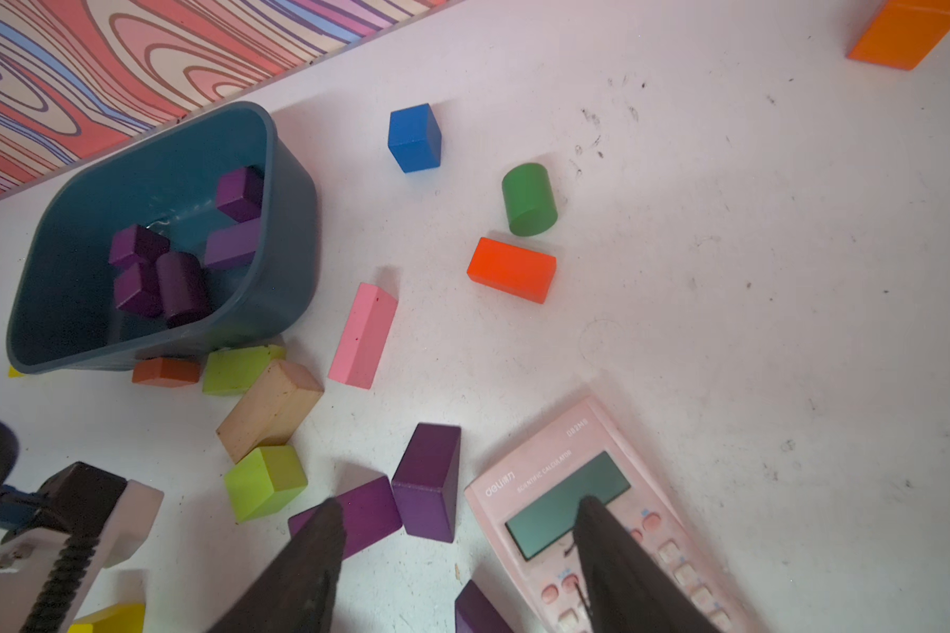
> Cropping steadily from the right border, which object starts losing pixels first: the pink bar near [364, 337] or the pink calculator?
the pink calculator
> If this photo were flipped left to right, which half would the part of the teal storage bin near [149, 188] appear in, right or left?
right
> Cropping steadily from the right border, which object starts losing pixels first: the pink bar or the pink calculator?
the pink calculator
> Using top-left origin pixel coordinates, which of the pink bar or the pink calculator has the maximum vertical coordinate?
the pink calculator
